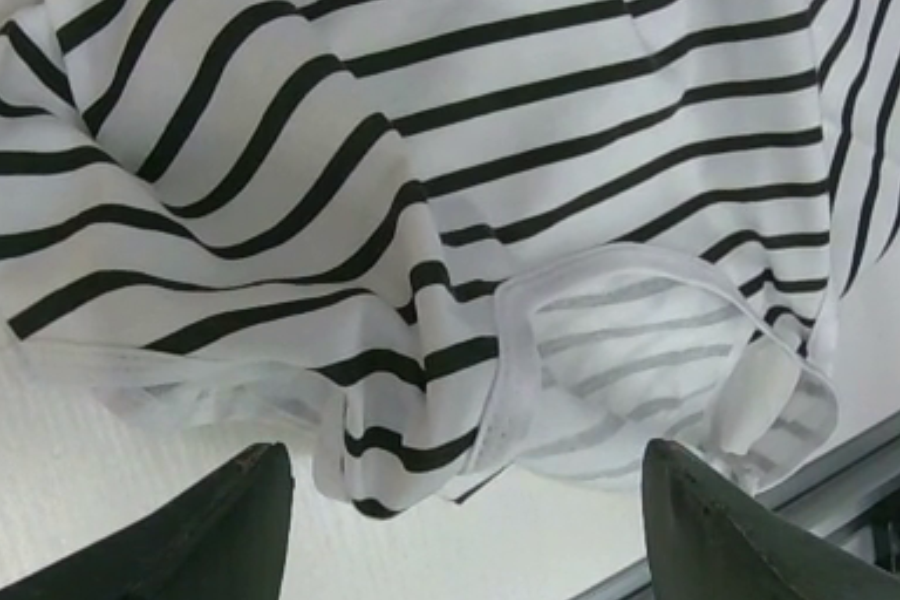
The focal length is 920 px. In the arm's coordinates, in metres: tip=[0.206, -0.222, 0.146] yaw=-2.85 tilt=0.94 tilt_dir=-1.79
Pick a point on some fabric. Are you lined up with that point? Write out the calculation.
Fabric: at (462, 130)
Where the gripper would land if lowered straight down: (281, 400)
Offset right in the image ≈ 0.061 m
Offset up in the image ≈ 0.070 m
Image right, in the arm's axes = (cos(yaw), sin(yaw)) = (cos(-2.85), sin(-2.85)) = (-0.958, -0.287)
Image up, in the arm's axes = (-sin(yaw), cos(yaw)) = (0.287, -0.958)
Move = offset right × image right + offset up × image up = 0.061 × (-0.958, -0.287) + 0.070 × (0.287, -0.958) = (-0.038, -0.085) m
New position = tip + move = (0.206, -0.222) + (-0.038, -0.085) = (0.168, -0.307) m
Length of the move = √((-0.038)² + (-0.085)²) = 0.093 m
Lined up (within 0.02 m)? 0.093 ≥ 0.02, so no
